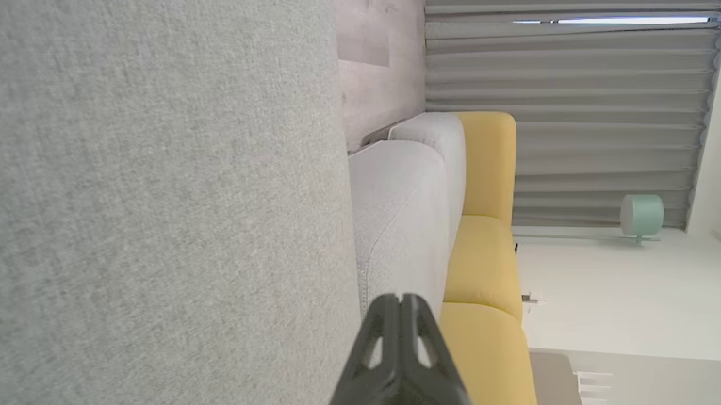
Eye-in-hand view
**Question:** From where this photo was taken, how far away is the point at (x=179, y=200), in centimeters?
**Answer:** ~17.5 cm

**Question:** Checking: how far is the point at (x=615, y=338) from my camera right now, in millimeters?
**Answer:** ~1932 mm

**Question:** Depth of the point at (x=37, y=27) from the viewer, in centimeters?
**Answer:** ~12.8 cm

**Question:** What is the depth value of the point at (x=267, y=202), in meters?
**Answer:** ~0.241 m

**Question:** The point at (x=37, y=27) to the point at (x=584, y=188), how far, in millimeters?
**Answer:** ~3831 mm

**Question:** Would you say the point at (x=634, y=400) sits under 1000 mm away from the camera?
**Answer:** nope

